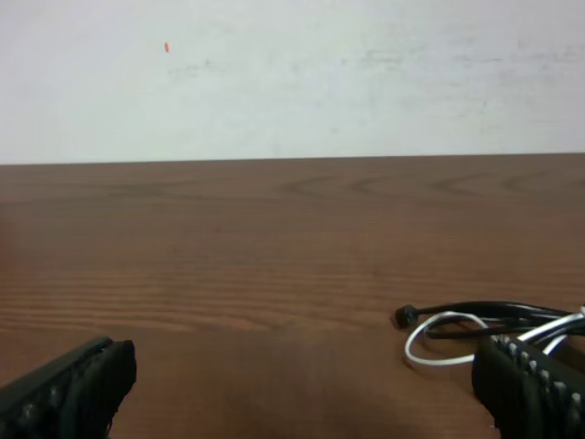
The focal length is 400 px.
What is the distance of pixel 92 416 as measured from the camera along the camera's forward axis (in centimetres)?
8.5

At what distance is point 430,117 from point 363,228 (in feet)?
0.770

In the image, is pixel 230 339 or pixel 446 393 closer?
pixel 446 393

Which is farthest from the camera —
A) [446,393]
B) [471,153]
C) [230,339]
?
[471,153]

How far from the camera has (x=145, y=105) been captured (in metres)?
0.581

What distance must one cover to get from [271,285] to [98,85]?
416 mm

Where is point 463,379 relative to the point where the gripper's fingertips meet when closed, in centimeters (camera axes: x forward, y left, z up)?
(17.3, -11.6, -7.7)

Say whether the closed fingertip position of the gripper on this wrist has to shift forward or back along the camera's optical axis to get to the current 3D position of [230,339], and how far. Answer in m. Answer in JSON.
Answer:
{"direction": "forward", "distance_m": 0.216}

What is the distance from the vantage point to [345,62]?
0.530 meters

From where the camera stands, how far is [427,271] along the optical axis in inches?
14.43

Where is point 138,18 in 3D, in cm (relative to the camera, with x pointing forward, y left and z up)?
(52.2, 20.2, 26.3)

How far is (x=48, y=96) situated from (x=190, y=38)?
23.5 centimetres

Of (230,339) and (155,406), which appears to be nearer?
(155,406)

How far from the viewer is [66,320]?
1.109ft

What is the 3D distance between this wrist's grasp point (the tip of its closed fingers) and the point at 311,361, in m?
0.206

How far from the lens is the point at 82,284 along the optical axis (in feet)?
1.236

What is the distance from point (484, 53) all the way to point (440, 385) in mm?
441

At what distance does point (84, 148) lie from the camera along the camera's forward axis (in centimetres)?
62.2

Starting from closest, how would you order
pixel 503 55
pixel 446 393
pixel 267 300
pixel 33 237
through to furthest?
pixel 446 393 → pixel 267 300 → pixel 33 237 → pixel 503 55

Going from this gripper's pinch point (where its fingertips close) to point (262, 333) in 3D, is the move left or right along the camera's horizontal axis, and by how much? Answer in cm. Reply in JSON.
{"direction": "left", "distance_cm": 2.6}

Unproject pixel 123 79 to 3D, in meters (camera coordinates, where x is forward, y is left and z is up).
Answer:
(0.565, 0.238, 0.197)

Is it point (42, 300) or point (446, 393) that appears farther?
point (42, 300)

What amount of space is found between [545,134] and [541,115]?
0.032 metres

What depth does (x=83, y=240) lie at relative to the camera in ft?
1.454

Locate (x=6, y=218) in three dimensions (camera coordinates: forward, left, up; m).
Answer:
(0.492, 0.349, 0.001)

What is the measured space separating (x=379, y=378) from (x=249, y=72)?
43.3 centimetres

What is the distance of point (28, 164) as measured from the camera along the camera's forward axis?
64.2cm
